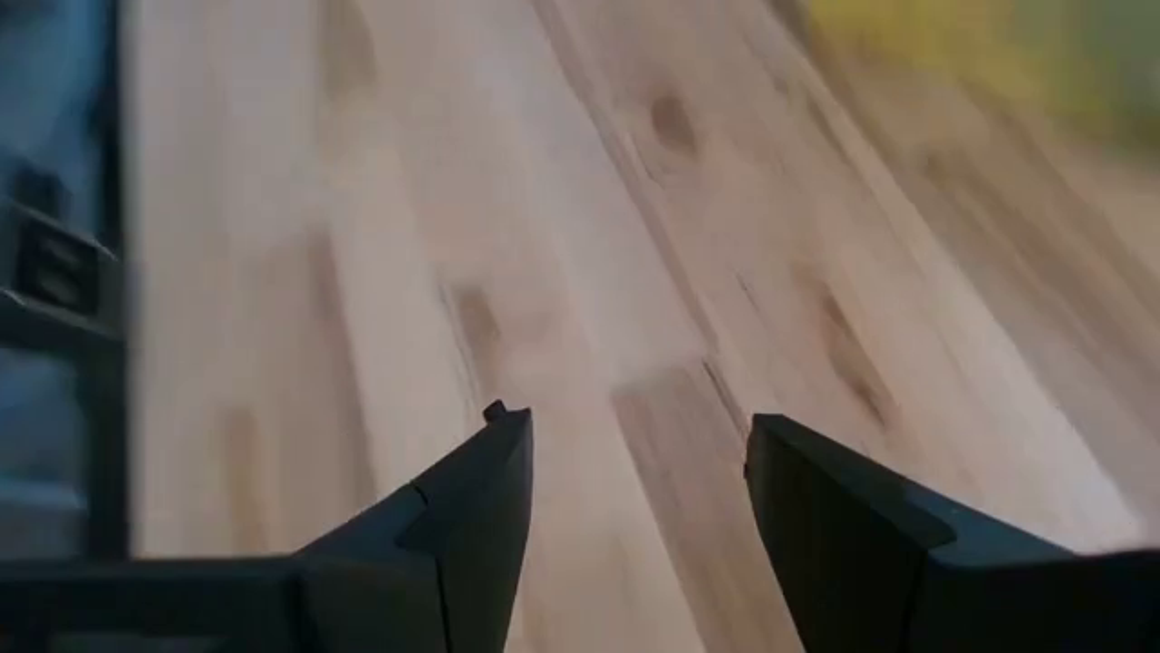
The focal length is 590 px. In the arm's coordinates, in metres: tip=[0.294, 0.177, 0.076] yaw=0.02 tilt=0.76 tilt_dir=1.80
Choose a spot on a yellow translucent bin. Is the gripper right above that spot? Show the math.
Yellow translucent bin: pixel (1061, 53)
Spot straight below the gripper: (678, 488)
Offset right in the picture: about 0.161 m
Offset up in the picture: about 0.169 m
Picture right, in the arm's axes = (cos(yaw), sin(yaw)) = (cos(0.02), sin(0.02)) = (1.000, 0.020)
Picture up, in the arm's axes = (-sin(yaw), cos(yaw)) = (-0.020, 1.000)
Move = offset right * picture right + offset up * picture up = 0.161 * (1.000, 0.020) + 0.169 * (-0.020, 1.000) = (0.158, 0.172) m
Target = tip + move = (0.294, 0.177) + (0.158, 0.172) = (0.452, 0.349) m
Length of the move = sqrt(0.158^2 + 0.172^2) = 0.234 m
Lined up (within 0.02 m)? 0.234 >= 0.02, so no
